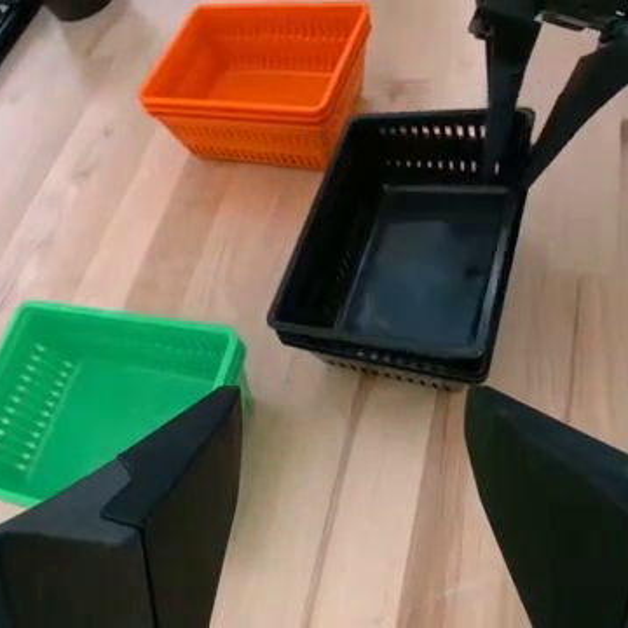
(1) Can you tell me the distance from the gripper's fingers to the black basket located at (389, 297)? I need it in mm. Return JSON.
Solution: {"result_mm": 267}
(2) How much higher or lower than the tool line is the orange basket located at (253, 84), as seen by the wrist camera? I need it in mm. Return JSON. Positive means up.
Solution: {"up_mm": 80}
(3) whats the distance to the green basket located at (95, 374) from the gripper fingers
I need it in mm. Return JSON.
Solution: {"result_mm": 316}
